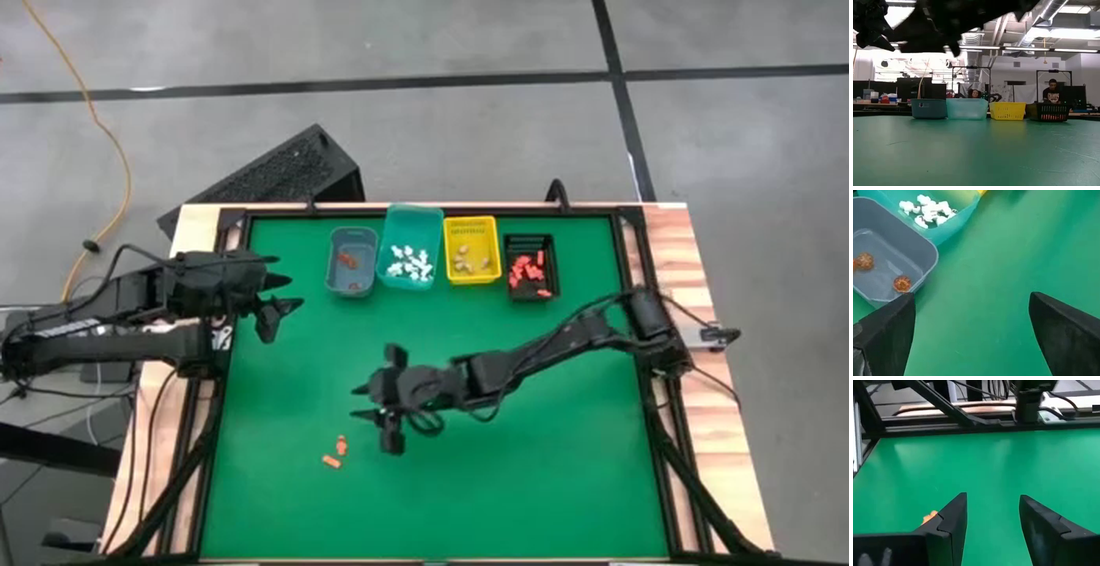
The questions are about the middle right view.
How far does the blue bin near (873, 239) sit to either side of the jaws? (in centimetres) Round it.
13 cm left.
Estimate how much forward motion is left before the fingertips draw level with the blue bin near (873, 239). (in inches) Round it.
10 in forward.
